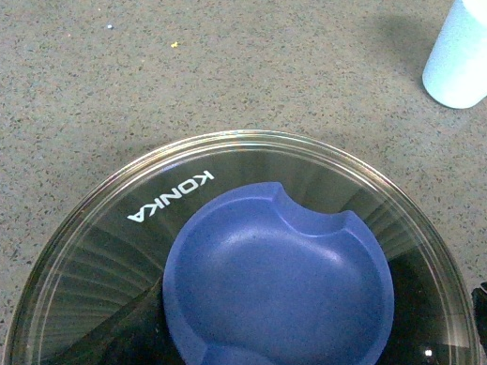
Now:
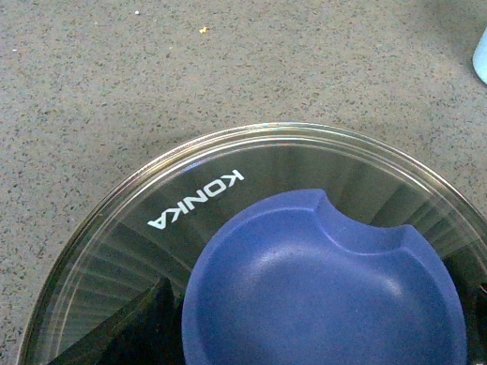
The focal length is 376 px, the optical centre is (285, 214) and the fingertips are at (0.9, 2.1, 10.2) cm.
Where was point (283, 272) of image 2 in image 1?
[247, 251]
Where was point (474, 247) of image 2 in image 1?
[419, 243]
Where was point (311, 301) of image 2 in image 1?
[270, 274]
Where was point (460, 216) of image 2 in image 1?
[404, 213]
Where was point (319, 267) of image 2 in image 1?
[277, 247]
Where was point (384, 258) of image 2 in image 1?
[330, 238]
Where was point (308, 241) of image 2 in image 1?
[268, 226]
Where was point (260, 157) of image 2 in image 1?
[229, 160]
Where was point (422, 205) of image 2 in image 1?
[378, 208]
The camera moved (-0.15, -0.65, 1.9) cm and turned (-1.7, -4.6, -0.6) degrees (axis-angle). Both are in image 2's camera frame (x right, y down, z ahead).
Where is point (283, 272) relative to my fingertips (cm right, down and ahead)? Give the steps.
Same point in image 1: (247, 251)
Lens distortion: small
Without the rotation = (247, 251) rotated by (1.7, 4.6, 0.6) degrees = (277, 239)
Disparity in y = 239 - 272 = -33 px
Pixels from centre = 239 - 214 = 25 px
Depth = (focal length * move down - pixels from centre * move ahead) / disparity = (376 * (-0.65) - 25 * 1.9) / (-33) = (-244.4 - 47.5) / (-33) = -291.9 / (-33) = 8.8 cm
Right of the camera = (x - centre x) * depth / focal length = (283 - 285) * 8.8 / 376 = 0.0 cm
Down from the camera = (y - centre y) * depth / focal length = (272 - 214) * 8.8 / 376 = 1.4 cm
Offset = (right, down, depth) - fingertips = (0.0, 1.4, 8.8) - (0.9, 2.1, 10.2) = (-0.9, -0.7, -1.4) cm
Would closing now pinch that exact spot? maybe
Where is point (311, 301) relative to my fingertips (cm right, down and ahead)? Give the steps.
Same point in image 1: (270, 274)
Lens distortion: small
Without the rotation = (270, 274) rotated by (1.7, 4.6, 0.6) degrees = (300, 263)
Disparity in y = 263 - 301 = -38 px
Pixels from centre = 263 - 214 = 49 px
Depth = (focal length * move down - pixels from centre * move ahead) / disparity = (376 * (-0.65) - 49 * 1.9) / (-38) = (-244.4 - 93.1) / (-38) = -337.5 / (-38) = 8.9 cm
Right of the camera = (x - centre x) * depth / focal length = (311 - 285) * 8.9 / 376 = 0.6 cm
Down from the camera = (y - centre y) * depth / focal length = (301 - 214) * 8.9 / 376 = 2.1 cm
Offset = (right, down, depth) - fingertips = (0.6, 2.1, 8.9) - (0.9, 2.1, 10.2) = (-0.3, 0.0, -1.3) cm
Would closing now pinch that exact spot? yes
